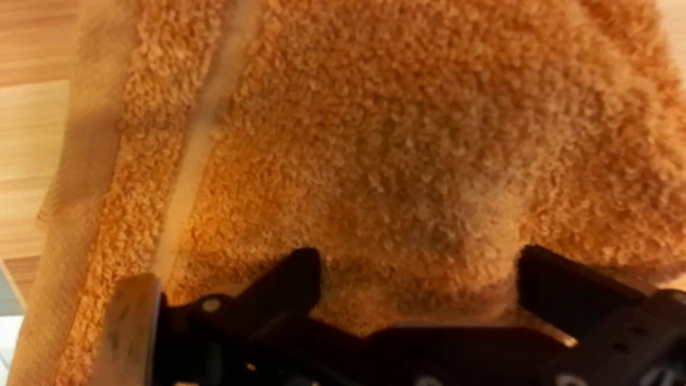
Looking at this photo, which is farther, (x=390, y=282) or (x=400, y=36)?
(x=390, y=282)

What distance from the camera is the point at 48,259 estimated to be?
138mm

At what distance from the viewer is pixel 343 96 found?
4.76 inches

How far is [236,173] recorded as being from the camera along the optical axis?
0.132 meters

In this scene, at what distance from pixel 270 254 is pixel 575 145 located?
4.18 inches

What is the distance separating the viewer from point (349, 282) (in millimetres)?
141

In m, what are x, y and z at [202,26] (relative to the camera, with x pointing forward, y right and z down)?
(0.115, -0.041, -0.049)

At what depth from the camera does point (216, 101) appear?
0.125 meters

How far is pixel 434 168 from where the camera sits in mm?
124

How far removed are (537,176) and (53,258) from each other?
0.548ft

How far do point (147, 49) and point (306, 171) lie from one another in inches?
2.32

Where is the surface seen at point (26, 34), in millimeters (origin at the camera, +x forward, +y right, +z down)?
(118, -95, -48)

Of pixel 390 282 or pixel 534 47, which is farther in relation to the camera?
pixel 390 282

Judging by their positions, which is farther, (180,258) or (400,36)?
(180,258)

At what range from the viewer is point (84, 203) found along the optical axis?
13.2 cm

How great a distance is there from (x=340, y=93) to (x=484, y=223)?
6.3cm

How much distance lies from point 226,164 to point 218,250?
3.1cm

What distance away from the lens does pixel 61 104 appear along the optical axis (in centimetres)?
12.7

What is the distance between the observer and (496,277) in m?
0.134

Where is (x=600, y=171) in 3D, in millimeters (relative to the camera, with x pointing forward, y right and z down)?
(126, 83, -7)

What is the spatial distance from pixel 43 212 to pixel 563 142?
0.178 meters
